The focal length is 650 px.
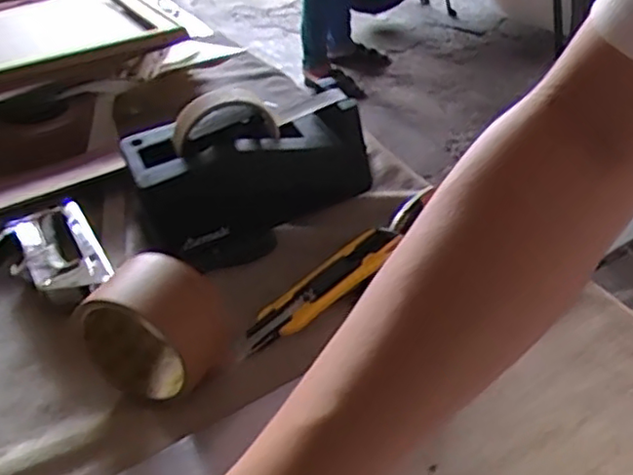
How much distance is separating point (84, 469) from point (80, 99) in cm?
44.6

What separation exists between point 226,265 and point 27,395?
18.5cm

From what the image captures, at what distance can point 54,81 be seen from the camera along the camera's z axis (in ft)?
2.360

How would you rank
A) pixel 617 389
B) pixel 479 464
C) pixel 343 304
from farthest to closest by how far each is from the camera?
1. pixel 343 304
2. pixel 617 389
3. pixel 479 464

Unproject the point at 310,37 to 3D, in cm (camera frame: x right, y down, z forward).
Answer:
(-2.4, -81.9, 268.3)

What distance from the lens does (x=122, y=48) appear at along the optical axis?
0.755 meters

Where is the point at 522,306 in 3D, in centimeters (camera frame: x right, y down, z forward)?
(9.0, 3.0, 28.8)

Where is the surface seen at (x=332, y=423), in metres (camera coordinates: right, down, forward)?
(0.006, 0.069, 0.243)

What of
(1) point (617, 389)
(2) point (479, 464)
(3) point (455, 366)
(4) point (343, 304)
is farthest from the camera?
(4) point (343, 304)

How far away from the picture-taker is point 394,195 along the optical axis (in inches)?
24.46

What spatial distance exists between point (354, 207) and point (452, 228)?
1.077 feet

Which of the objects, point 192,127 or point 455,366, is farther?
point 192,127

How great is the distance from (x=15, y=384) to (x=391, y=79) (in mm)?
2523

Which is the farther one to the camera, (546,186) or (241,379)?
(241,379)

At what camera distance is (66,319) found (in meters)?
0.495

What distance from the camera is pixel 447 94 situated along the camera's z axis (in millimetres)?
2736

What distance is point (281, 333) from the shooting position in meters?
0.478

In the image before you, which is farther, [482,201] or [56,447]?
[56,447]

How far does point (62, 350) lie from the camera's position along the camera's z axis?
0.478m

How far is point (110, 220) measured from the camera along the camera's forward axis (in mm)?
616

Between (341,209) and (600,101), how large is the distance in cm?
33.2

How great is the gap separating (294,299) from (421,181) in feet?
0.618

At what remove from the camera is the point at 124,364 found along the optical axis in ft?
1.464
